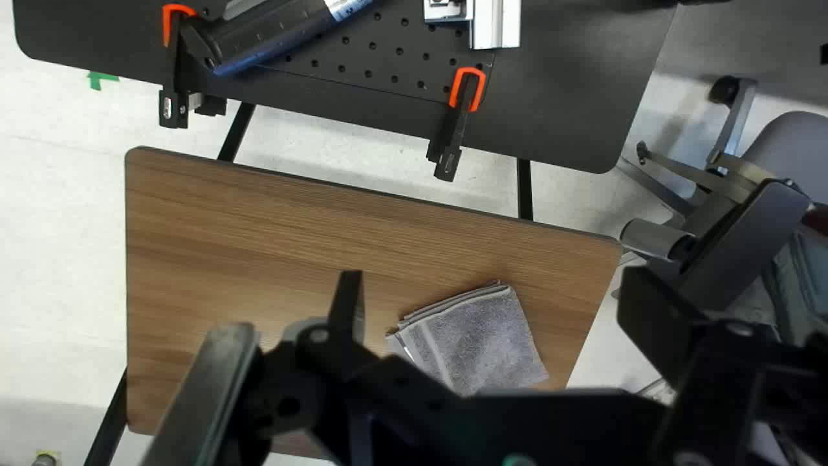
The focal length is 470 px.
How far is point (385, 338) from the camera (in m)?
0.671
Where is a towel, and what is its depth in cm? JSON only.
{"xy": [482, 336], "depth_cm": 65.5}
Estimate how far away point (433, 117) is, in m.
0.544
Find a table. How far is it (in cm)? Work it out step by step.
Position in the image: (259, 240)
Endpoints: (126, 290), (606, 290)
Size in pixels = 606 - 126 = 480 px
Actual size ≈ 65.3 cm
Distance from the camera = focal length × actual size / size in pixels = 470 × 65.3 / 480 = 63.9 cm
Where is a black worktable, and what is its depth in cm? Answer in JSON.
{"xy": [563, 123], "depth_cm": 54.5}
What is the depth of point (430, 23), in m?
0.496
